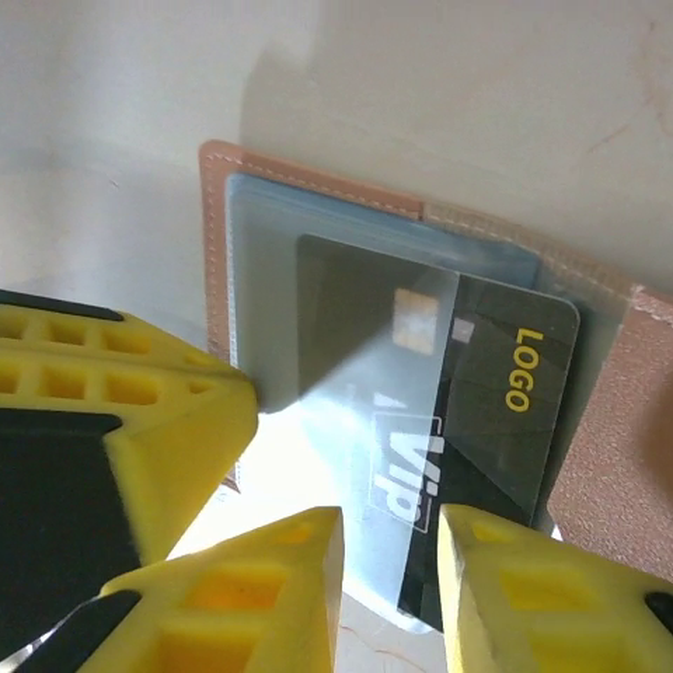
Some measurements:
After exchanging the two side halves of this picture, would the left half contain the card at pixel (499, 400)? Yes
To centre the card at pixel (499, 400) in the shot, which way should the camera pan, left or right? Right
